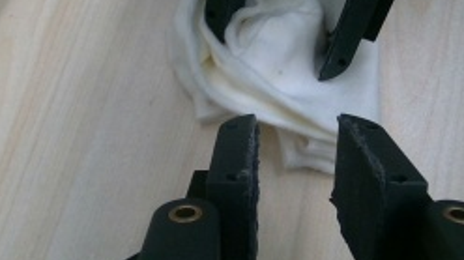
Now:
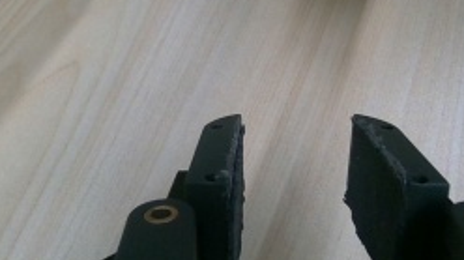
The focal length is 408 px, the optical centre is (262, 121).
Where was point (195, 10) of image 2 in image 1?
[86, 57]
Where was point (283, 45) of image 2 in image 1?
[181, 84]
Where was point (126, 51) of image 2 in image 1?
[14, 113]
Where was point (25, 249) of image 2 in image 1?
out of view
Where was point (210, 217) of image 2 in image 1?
on the gripper
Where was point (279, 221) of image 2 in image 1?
out of view
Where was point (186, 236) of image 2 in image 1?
on the gripper
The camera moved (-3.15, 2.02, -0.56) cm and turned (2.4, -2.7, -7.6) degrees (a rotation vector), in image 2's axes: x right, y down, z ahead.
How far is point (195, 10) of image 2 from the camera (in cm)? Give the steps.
In image 1: (86, 57)
Lens distortion: small
Without the rotation = (86, 57) rotated by (-2.4, 2.7, 7.6) degrees = (118, 55)
Disparity in x = 118 − 195 = -77 px
Pixels from centre = 118 − 262 = -144 px
Depth = (focal length × move right − pixels from centre × move ahead) ÷ disparity = (408 × (-3.15) − (-144) × (-0.56)) ÷ (-77) = (-1285.2 − 80.64) ÷ (-77) = -1365.84 ÷ (-77) = 17.7 cm
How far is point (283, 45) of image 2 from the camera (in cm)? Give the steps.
In image 1: (181, 84)
Lens distortion: small
Without the rotation = (181, 84) rotated by (-2.4, 2.7, 7.6) degrees = (205, 92)
Disparity in x = 205 − 283 = -78 px
Pixels from centre = 205 − 262 = -57 px
Depth = (focal length × move right − pixels from centre × move ahead) ÷ disparity = (408 × (-3.15) − (-57) × (-0.56)) ÷ (-78) = (-1285.2 − 31.92) ÷ (-78) = -1317.12 ÷ (-78) = 16.9 cm
